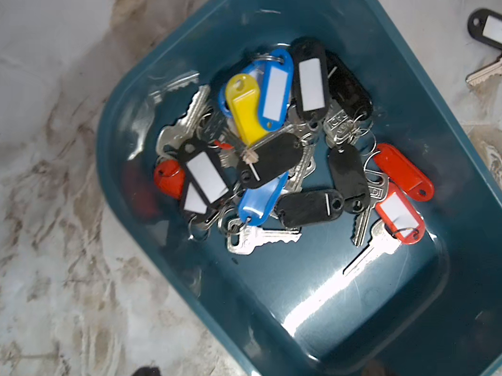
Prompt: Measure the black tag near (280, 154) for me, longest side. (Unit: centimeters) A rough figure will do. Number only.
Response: 5

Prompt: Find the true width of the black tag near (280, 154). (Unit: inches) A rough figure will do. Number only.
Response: 1

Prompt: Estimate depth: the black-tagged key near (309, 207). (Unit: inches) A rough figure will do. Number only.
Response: 9

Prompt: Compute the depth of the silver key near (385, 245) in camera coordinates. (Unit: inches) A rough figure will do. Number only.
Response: 9

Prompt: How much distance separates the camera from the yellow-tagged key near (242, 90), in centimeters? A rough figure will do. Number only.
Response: 20

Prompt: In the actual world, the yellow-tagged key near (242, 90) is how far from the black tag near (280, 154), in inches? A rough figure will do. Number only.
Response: 2

